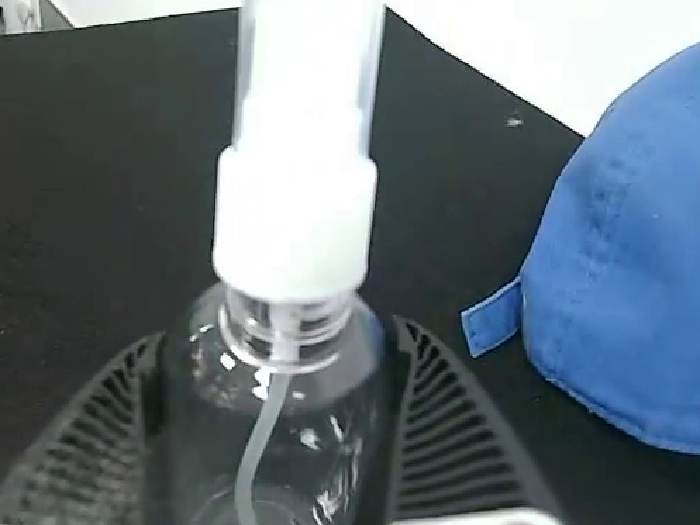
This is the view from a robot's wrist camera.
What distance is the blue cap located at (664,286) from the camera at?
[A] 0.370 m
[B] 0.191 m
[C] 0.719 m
[B]
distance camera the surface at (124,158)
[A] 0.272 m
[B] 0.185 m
[A]
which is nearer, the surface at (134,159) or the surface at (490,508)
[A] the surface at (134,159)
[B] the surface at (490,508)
[B]
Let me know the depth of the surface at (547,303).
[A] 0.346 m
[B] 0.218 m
[B]
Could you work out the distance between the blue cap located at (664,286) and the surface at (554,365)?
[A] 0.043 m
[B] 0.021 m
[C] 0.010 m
[A]
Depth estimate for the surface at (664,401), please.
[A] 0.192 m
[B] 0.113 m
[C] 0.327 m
[A]
